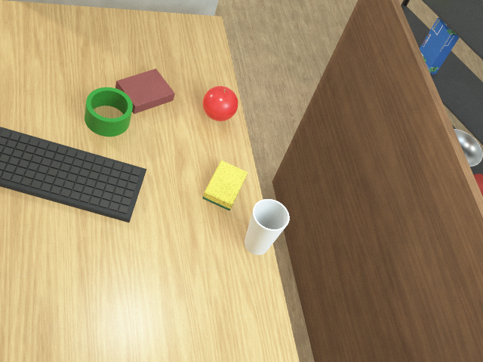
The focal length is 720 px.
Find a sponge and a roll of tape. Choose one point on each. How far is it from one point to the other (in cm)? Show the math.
Sponge: at (225, 185), depth ~ 147.3 cm
Roll of tape: at (109, 100), depth ~ 154.2 cm
Difference in the image plane ~ 30.7 cm
Depth difference = 154.2 - 147.3 = 6.9 cm
Straight-line distance = sqrt(difference in the image plane**2 + depth difference**2) = sqrt(30.7**2 + 6.9**2) = 31.5 cm
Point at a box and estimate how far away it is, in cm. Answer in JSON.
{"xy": [146, 90], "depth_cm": 157.4}
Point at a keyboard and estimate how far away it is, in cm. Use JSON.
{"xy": [69, 175], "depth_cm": 140.5}
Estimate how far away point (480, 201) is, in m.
1.385
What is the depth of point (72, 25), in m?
1.671
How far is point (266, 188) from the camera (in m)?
2.469
